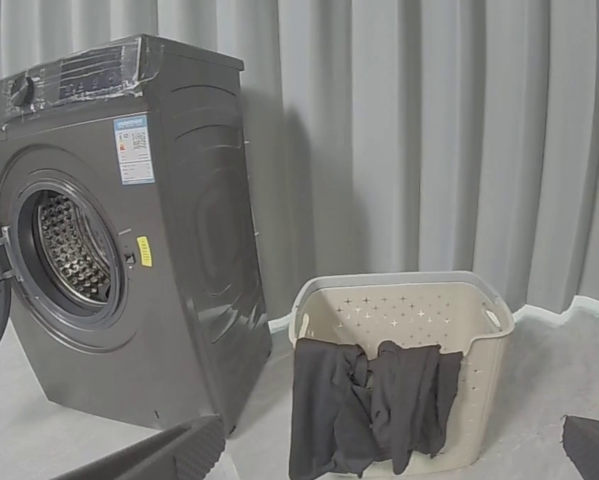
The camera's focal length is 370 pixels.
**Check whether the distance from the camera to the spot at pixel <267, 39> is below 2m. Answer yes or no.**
yes

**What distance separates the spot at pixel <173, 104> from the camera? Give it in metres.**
roughly 0.637m

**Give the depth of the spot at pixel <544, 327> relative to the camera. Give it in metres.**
roughly 1.025m

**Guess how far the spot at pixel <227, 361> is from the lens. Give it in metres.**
roughly 0.844m

